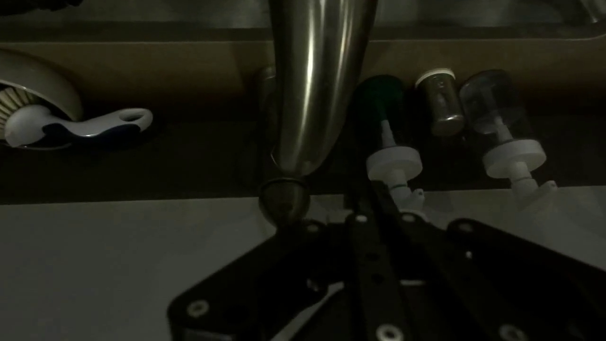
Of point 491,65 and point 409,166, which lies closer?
point 409,166

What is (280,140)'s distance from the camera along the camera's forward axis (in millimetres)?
197

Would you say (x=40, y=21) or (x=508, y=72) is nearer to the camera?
(x=40, y=21)

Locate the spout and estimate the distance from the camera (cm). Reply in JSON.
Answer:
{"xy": [321, 85], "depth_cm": 15.6}

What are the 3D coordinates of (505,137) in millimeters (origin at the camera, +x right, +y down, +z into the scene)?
(225, -38, 390)

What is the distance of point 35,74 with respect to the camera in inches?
13.63

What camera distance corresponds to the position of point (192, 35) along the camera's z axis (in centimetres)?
35.1

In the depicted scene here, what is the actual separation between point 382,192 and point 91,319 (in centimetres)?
37.8

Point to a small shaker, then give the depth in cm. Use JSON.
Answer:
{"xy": [441, 102], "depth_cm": 38.7}

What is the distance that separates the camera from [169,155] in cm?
44.4

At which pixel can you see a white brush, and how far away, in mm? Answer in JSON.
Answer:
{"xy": [90, 125], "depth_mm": 376}

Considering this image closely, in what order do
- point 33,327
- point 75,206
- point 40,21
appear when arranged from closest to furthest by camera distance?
point 40,21, point 33,327, point 75,206

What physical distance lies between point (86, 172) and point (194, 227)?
15.2cm

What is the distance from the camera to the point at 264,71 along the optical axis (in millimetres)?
381

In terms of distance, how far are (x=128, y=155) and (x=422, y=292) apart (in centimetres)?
43.3

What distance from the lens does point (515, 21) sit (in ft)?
1.293

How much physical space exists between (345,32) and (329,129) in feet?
0.153

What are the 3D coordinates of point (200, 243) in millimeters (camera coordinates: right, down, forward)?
(-125, 86, 416)

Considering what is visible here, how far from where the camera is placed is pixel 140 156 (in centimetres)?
44.1

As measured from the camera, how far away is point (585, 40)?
1.236 feet
